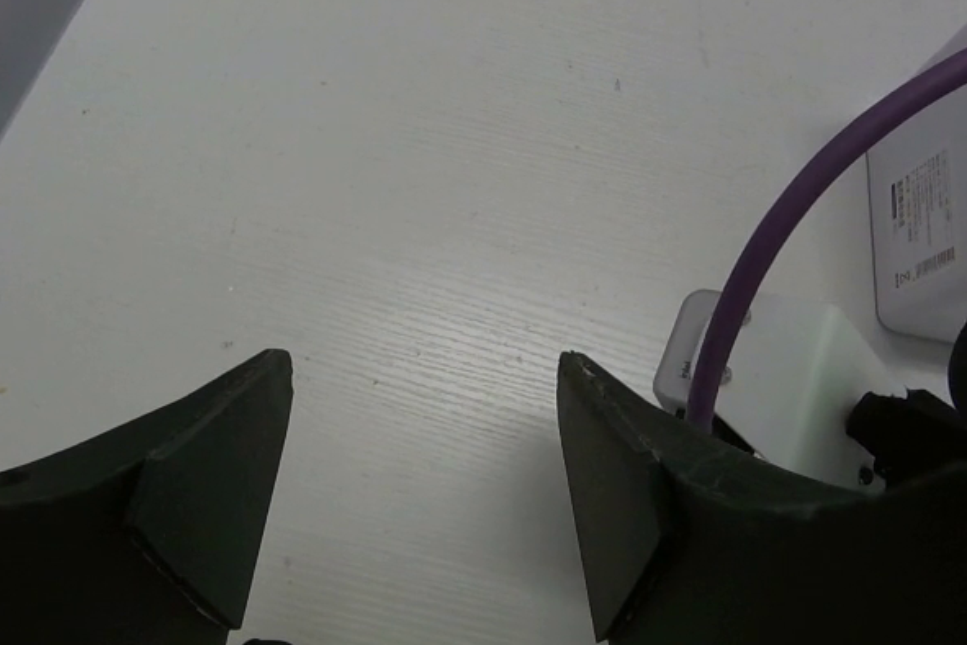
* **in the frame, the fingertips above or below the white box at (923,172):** below
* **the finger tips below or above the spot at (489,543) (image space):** above
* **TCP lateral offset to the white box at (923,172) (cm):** right 24.9
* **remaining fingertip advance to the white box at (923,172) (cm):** 17.3
